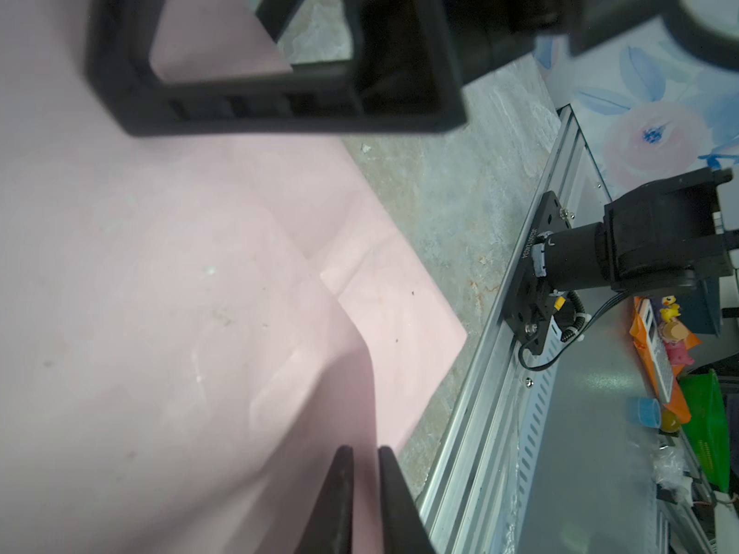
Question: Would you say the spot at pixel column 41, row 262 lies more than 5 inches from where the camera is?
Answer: No

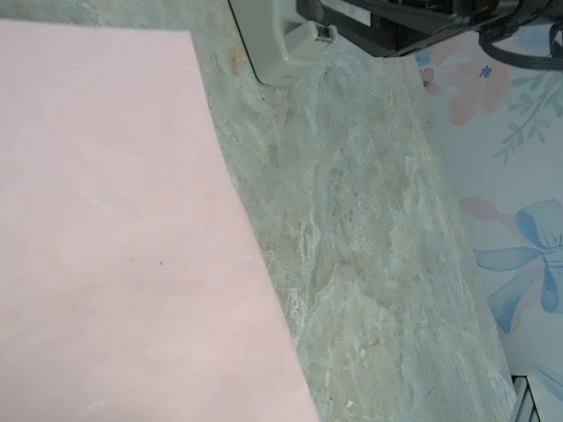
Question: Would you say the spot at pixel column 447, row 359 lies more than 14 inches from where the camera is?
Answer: Yes

